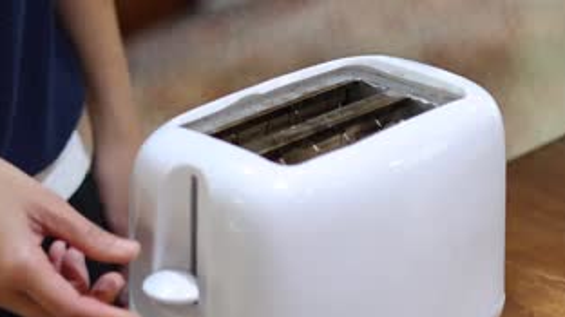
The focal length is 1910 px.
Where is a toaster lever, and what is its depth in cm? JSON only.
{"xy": [171, 288], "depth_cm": 111.1}
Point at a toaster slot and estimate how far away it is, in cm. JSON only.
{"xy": [334, 129], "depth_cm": 118.9}
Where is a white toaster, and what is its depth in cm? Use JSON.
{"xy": [317, 241], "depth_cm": 109.8}
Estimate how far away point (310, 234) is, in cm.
109.4
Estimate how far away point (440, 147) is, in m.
1.151
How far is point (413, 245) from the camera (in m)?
1.149
